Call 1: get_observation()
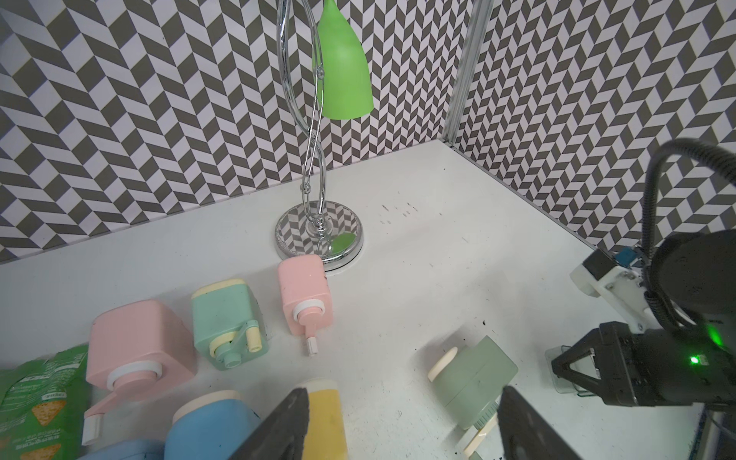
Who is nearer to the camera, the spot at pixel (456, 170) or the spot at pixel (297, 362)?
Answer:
The spot at pixel (297, 362)
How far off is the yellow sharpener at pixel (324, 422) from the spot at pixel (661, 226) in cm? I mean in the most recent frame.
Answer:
66.1 cm
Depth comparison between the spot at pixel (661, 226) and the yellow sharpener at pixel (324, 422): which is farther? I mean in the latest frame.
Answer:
The spot at pixel (661, 226)
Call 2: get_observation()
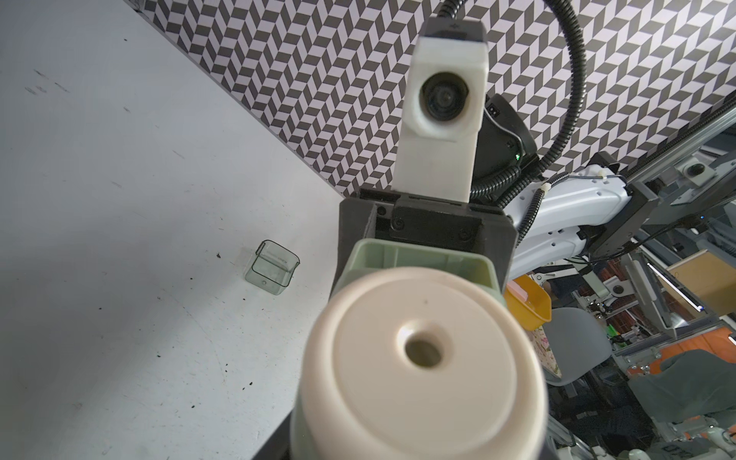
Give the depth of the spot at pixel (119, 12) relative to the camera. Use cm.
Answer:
47.7 cm
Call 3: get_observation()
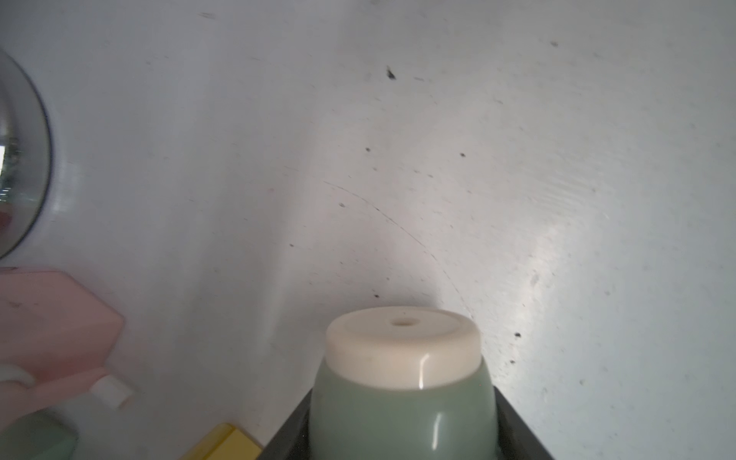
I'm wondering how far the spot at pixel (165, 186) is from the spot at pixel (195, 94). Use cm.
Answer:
5.9 cm
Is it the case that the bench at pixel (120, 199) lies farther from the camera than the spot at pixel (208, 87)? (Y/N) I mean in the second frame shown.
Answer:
N
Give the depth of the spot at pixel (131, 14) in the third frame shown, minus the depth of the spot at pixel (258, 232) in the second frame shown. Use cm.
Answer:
-23.5 cm
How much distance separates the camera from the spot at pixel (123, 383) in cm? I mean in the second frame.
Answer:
21.6 cm
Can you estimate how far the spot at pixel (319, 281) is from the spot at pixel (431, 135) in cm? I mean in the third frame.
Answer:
10.8 cm
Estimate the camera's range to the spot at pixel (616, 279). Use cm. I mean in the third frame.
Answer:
14.8 cm
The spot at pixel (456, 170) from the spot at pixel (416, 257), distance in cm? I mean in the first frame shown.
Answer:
31.2 cm
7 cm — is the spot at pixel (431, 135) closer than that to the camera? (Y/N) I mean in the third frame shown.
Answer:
N
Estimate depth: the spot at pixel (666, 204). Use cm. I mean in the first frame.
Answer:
47.3 cm
